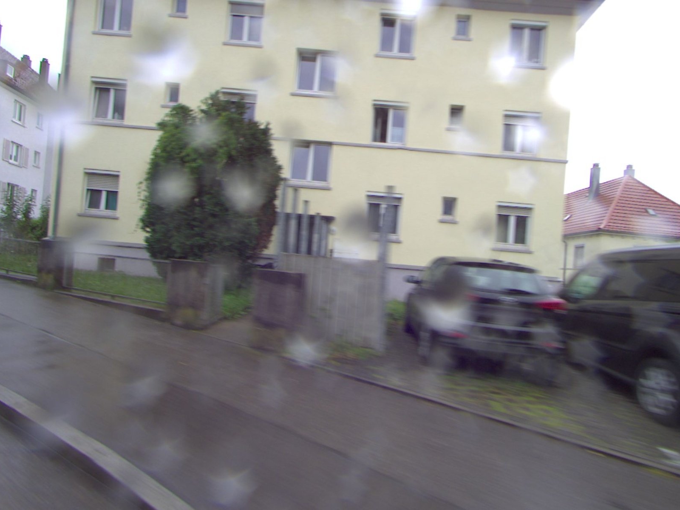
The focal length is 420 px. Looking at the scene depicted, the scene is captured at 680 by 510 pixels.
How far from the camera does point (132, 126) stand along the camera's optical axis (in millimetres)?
13636

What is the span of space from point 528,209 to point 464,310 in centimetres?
941

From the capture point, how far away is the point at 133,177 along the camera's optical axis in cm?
1365

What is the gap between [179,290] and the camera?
642cm

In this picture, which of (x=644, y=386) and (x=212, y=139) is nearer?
(x=644, y=386)

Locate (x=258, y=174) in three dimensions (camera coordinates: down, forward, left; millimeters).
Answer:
(-1698, 9432, 1788)

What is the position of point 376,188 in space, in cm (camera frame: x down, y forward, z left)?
(-201, 1311, -117)

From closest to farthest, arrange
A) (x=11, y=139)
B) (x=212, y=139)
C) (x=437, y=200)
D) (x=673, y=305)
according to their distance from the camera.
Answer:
(x=673, y=305)
(x=212, y=139)
(x=437, y=200)
(x=11, y=139)

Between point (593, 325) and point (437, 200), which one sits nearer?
point (593, 325)

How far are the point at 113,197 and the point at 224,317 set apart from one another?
28.9 feet

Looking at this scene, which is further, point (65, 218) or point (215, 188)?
point (65, 218)

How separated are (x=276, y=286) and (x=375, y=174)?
8.37 metres

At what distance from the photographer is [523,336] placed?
4.74m

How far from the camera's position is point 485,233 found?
1284 cm

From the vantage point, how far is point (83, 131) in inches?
542

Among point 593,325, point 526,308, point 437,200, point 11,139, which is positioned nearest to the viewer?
point 526,308

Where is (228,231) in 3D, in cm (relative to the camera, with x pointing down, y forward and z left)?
(-48, 926, 240)

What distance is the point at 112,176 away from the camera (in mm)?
13812

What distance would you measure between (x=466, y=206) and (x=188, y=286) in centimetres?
926

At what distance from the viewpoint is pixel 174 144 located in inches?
361

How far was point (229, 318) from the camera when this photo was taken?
7819mm

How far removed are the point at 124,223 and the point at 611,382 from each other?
13.5m

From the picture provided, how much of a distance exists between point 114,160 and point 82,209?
5.94 feet
